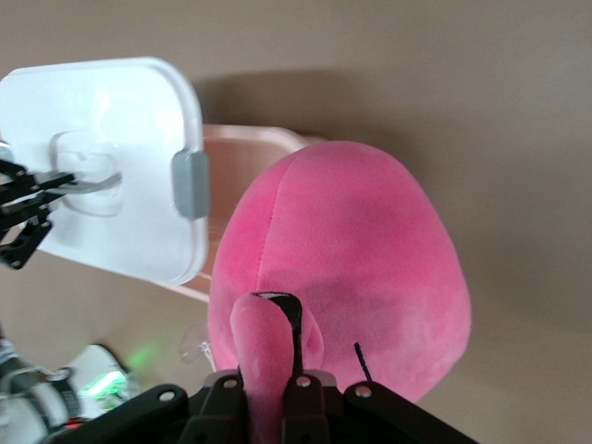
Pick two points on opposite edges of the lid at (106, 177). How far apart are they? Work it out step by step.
Real size ≈ 23.2 cm
Edges: (95, 61), (115, 271)
Size in the image = √((115 − 95)² + (271 − 61)²) = 211 px
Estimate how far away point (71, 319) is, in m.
1.02
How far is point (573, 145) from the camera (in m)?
0.36
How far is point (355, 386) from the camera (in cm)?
11.2
